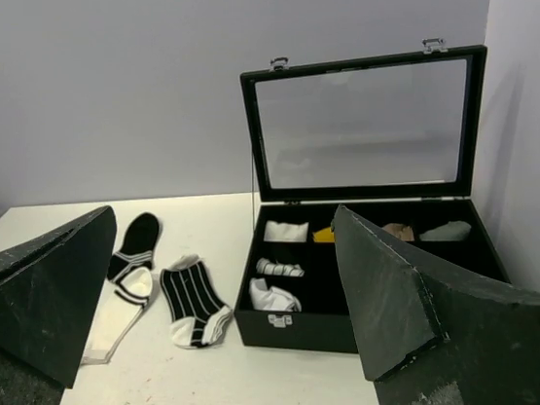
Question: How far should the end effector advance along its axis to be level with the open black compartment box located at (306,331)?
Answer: Close to 79 mm.

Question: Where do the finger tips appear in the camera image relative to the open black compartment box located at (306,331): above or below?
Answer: In the camera image, the finger tips are above the open black compartment box located at (306,331).

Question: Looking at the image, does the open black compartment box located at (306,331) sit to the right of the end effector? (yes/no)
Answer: Yes.

